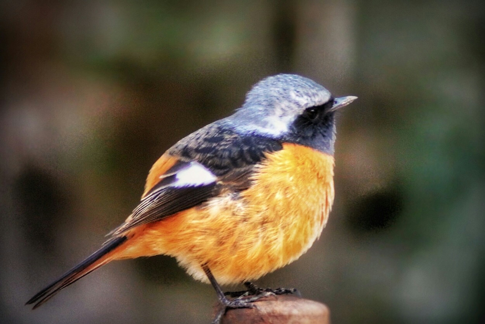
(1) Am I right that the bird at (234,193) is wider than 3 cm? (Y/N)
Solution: Y
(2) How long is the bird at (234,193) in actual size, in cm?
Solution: I'd say 13.5 cm.
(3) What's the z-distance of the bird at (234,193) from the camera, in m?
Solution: It's roughly 0.268 m from the lens.
